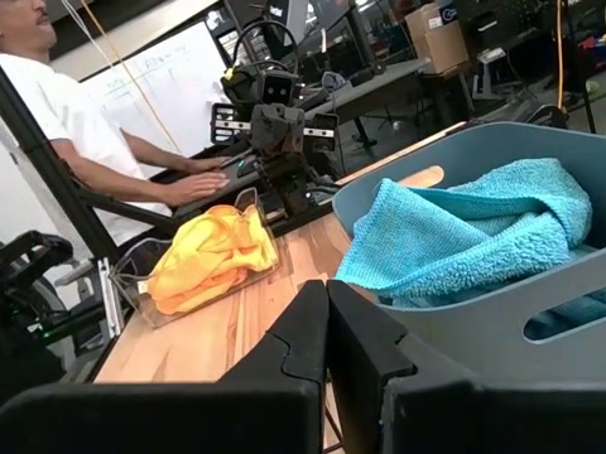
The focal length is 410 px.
Looking at the spot at (477,201) and the spot at (124,221), the one further back is the spot at (124,221).
Of the spot at (51,178) and the spot at (530,260), the more remote from the camera is the spot at (51,178).
Measured from the camera, the farther of the spot at (258,309) and the spot at (102,18) is the spot at (102,18).
